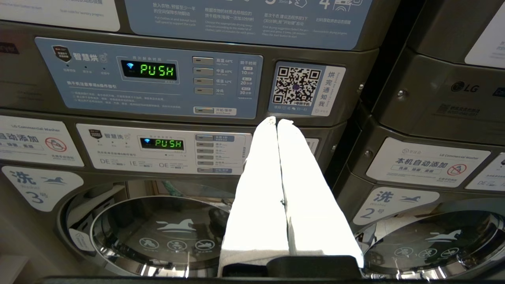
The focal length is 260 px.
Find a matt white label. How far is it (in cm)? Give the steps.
Position in the image: (409, 163)
Opposite edges: (375, 157), (473, 171)
Apparent span = sqrt((473 - 375)^2 + (171 - 157)^2) = 99 px
Actual span: about 19.2 cm
Distance from the camera = focal length * actual span / apparent span = 260 * 19.2 / 99 = 50.4 cm
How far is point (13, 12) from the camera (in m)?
0.299
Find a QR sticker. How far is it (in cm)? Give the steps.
Position in the image: (297, 80)
Opposite edges: (275, 84), (316, 88)
Apparent span = sqrt((316 - 275)^2 + (88 - 84)^2) = 41 px
Actual span: about 6.3 cm
Distance from the camera = focal length * actual span / apparent span = 260 * 6.3 / 41 = 40.0 cm
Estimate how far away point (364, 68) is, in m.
0.382
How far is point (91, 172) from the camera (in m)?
0.485
